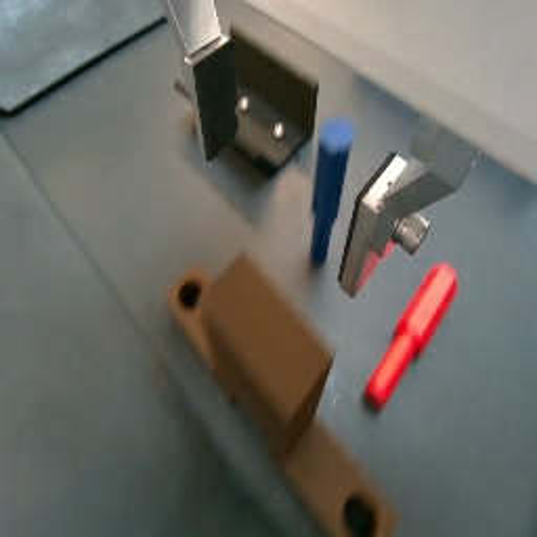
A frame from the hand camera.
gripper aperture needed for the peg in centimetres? 1.8 cm
